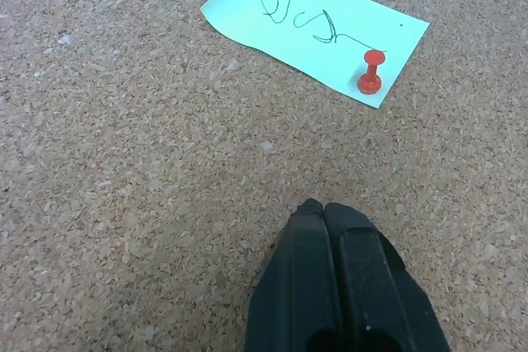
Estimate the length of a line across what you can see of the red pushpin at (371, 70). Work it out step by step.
True size ≈ 1.5 cm
Edge pixels: (368, 94), (374, 49)
Size in the image = √((374 − 368)² + (94 − 49)²) = 45 px
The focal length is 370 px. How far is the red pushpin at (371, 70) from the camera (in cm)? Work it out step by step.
Depth = focal length × true size / size in the image = 370 × 1.5 / 45 = 12.3 cm
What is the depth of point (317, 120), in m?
0.121
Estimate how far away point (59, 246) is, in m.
0.097
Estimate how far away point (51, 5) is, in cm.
13.7
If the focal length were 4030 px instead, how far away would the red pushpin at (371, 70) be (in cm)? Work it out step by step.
Depth = focal length × true size / size in the image = 4030 × 1.5 / 45 = 134.3 cm
